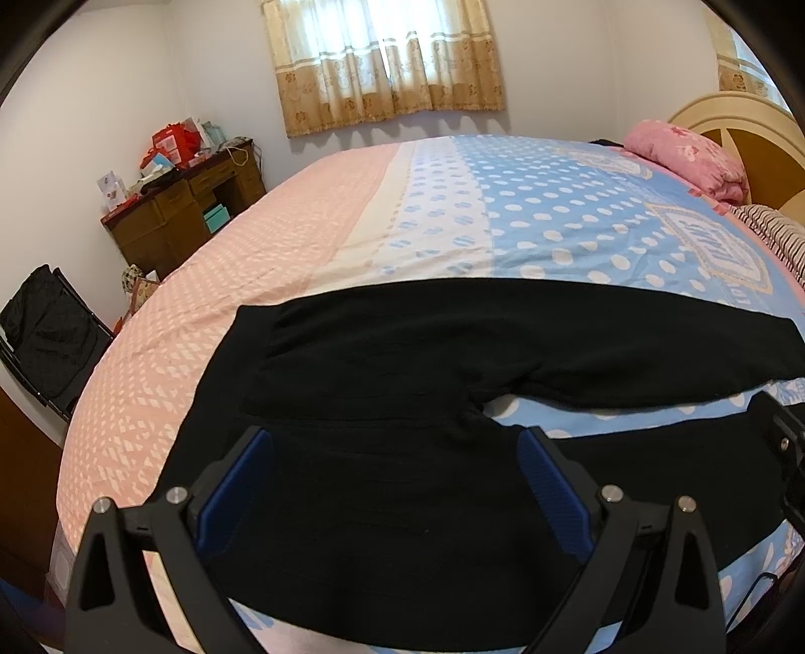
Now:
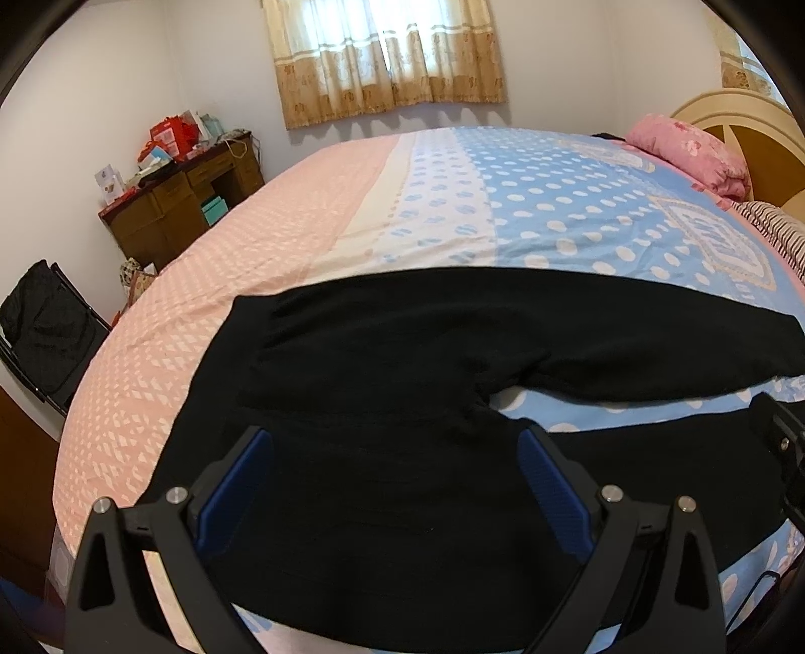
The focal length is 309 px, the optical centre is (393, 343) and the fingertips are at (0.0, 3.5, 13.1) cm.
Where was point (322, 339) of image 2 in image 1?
[323, 349]
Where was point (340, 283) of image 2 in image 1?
[341, 294]
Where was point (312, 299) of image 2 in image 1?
[313, 310]
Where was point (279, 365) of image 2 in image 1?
[281, 373]
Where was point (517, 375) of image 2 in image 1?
[510, 384]
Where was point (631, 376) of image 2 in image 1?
[623, 383]
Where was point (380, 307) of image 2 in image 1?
[379, 318]
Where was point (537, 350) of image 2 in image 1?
[532, 359]
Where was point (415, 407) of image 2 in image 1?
[412, 414]
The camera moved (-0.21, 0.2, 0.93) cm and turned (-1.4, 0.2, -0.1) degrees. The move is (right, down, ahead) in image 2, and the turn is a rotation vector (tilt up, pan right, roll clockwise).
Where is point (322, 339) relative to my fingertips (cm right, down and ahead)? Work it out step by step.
Same point in image 1: (323, 349)
Lens distortion: small
Corrected for the turn = (323, 349) rotated by (1.4, -0.2, 0.1) degrees = (322, 341)
Parallax in y = 341 - 339 = 2 px, too small to triangulate
Estimated depth ≈ 26.1 cm
Right of the camera = (x - centre x) * depth / focal length = (322 - 393) * 26.1 / 309 = -6.0 cm
Down from the camera = (y - centre y) * depth / focal length = (339 - 343) * 26.1 / 309 = -0.3 cm
Offset = (right, down, depth) - fingertips = (-6.0, -0.3, 26.1) - (0.0, 3.5, 13.1) = (-6.0, -3.8, 13.0) cm
Would the fingertips close on that exact spot? no
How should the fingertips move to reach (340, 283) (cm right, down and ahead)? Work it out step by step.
Same point in image 1: (341, 294)
Lens distortion: small
Corrected for the turn = (341, 294) rotated by (1.4, -0.2, 0.1) degrees = (340, 286)
Parallax in y = 286 - 283 = 3 px, too small to triangulate
Estimated depth ≈ 30.5 cm
Right of the camera = (x - centre x) * depth / focal length = (340 - 393) * 30.5 / 309 = -5.2 cm
Down from the camera = (y - centre y) * depth / focal length = (283 - 343) * 30.5 / 309 = -5.9 cm
Offset = (right, down, depth) - fingertips = (-5.2, -5.9, 30.5) - (0.0, 3.5, 13.1) = (-5.2, -9.4, 17.4) cm
Would the fingertips close on that exact spot? no
